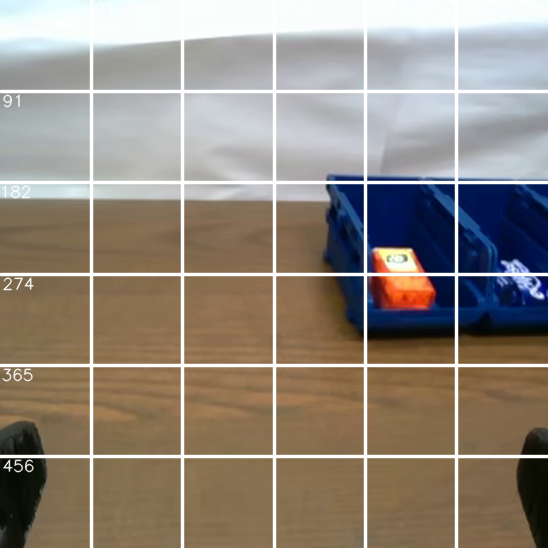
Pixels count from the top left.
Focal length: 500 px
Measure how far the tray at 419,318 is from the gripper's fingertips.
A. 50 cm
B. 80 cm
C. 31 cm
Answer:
C.
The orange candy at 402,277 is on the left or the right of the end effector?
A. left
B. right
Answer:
B.
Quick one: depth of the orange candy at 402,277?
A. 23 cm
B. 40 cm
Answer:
B.
